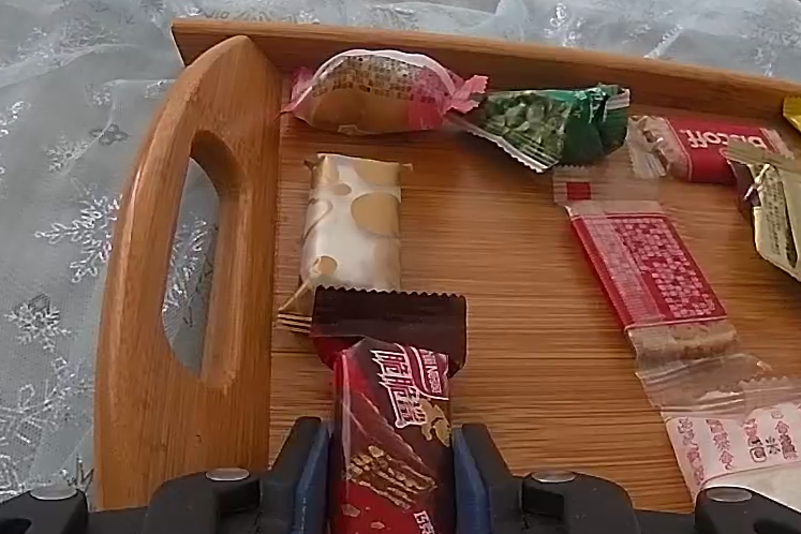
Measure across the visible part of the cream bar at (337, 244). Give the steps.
Real size ~ 2.7 cm
Endpoints: (302, 236), (400, 259)
Size in pixels = sqrt((400 - 302)**2 + (259 - 236)**2) = 101 px
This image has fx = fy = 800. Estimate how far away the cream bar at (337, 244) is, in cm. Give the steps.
Depth = focal length * real size / size in pixels = 800 * 2.7 / 101 = 21.4 cm
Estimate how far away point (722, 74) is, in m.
0.320
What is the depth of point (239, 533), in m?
0.098
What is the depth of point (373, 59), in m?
0.258
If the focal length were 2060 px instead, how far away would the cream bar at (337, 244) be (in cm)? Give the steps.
Depth = focal length * real size / size in pixels = 2060 * 2.7 / 101 = 55.1 cm
